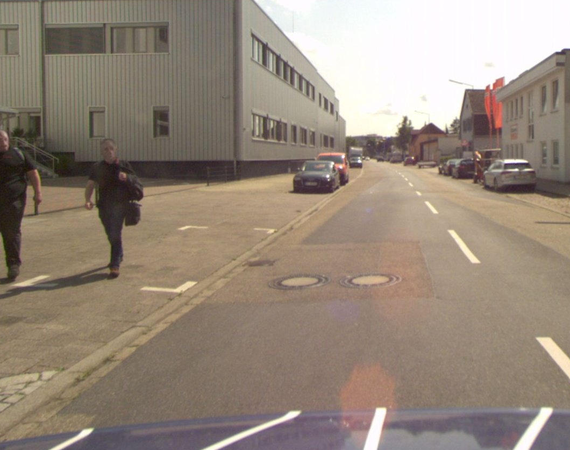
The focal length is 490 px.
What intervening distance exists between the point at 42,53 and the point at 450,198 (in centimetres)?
2523

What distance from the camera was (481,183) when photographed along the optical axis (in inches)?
997

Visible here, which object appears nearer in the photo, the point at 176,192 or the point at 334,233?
the point at 334,233

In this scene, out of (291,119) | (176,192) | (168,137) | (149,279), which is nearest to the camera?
(149,279)

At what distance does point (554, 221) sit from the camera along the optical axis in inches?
450

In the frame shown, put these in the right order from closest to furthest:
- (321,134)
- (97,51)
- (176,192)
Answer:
(176,192) < (97,51) < (321,134)

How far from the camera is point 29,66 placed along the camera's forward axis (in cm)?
3064

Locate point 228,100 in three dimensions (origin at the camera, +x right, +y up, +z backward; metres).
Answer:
(-2.94, 7.13, -28.28)

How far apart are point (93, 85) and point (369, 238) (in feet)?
81.9

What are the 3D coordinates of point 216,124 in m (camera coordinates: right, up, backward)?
(-3.62, 5.79, -28.69)

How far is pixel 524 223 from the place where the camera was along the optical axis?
36.5ft

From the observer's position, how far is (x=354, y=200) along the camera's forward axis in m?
18.3

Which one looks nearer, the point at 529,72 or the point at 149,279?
the point at 149,279

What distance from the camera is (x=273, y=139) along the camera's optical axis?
3492 centimetres

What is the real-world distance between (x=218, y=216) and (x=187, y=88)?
17.0 meters

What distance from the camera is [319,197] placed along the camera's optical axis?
19809 millimetres

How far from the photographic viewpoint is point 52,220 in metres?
13.3

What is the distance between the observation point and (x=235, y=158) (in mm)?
28691

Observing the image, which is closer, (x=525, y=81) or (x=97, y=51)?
(x=525, y=81)

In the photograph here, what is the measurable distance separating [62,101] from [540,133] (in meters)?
27.3

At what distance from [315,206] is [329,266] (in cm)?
900

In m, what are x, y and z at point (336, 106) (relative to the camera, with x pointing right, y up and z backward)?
(7.80, 17.17, -69.23)

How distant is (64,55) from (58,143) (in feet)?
16.6
